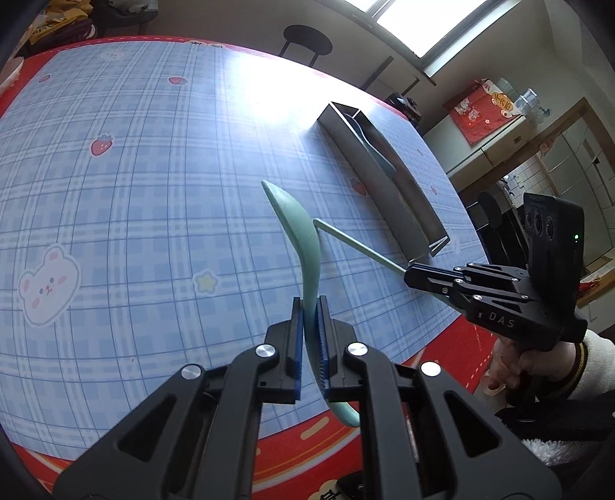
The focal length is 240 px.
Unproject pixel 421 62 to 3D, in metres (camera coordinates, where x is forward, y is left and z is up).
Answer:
(1.297, -0.907, 1.471)

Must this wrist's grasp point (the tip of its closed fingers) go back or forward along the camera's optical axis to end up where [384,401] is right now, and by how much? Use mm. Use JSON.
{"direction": "back", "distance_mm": 79}

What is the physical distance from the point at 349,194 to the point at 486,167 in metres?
2.13

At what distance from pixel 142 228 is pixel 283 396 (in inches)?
6.36

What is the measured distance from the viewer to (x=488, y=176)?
1751 millimetres

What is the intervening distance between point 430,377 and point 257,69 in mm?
495

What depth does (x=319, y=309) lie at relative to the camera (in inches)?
4.32

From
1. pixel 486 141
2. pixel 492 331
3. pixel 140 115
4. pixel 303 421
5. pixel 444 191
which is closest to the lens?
pixel 492 331

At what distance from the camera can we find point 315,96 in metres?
0.41

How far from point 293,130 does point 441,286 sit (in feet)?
0.89

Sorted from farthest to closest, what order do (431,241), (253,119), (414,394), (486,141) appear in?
(486,141) → (431,241) → (253,119) → (414,394)

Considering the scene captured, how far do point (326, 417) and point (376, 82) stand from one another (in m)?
1.79

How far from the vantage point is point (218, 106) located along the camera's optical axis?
25.3 centimetres

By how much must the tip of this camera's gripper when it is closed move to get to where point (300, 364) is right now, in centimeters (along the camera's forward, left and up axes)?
(-5.5, 0.2, -0.6)

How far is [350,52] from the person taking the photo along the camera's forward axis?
1047mm

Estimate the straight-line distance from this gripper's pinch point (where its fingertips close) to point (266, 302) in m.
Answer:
0.06

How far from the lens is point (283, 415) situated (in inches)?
5.79

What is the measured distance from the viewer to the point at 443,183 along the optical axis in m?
0.58

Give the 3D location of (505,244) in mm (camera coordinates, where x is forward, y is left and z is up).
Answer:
(2678, -3009, 49)

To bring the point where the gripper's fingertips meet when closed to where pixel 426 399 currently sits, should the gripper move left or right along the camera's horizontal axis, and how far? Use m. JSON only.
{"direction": "right", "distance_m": 0.036}

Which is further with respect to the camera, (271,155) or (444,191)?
(444,191)

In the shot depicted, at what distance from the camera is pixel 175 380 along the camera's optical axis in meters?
0.06

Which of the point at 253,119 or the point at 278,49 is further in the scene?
the point at 278,49

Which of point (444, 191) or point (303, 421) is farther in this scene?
point (444, 191)

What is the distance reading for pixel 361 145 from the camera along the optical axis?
309 millimetres

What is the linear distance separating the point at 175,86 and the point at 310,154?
0.716 ft

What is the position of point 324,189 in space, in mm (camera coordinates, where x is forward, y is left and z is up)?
(282, -21, 70)
